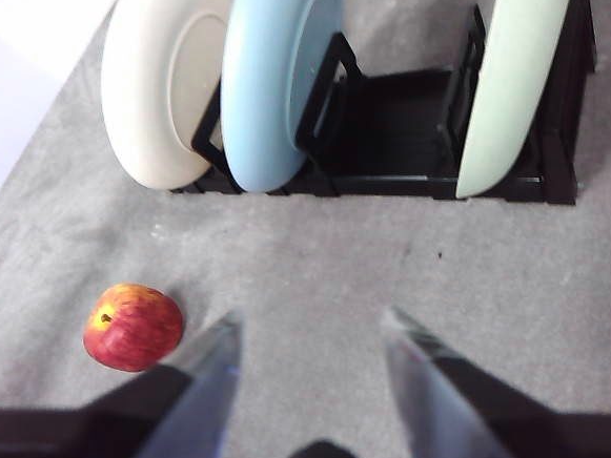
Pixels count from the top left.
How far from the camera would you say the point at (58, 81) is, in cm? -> Depth: 87.3 cm.
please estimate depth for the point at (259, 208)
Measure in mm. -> Estimated at 451 mm.
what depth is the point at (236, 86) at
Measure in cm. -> Its depth is about 27.3 cm.
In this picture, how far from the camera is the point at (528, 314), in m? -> About 0.283 m.
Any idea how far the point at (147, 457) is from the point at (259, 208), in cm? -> It's about 38.2 cm.
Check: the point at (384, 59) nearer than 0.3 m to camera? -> No
